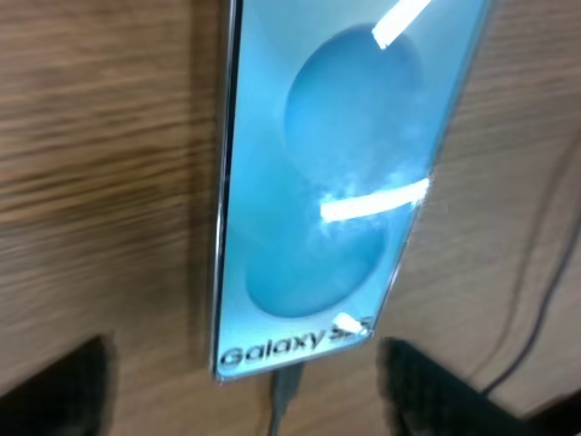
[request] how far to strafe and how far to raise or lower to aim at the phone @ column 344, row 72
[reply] Right by 0.023 m / up by 0.062 m.
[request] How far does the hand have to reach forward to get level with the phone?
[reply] 0.031 m.
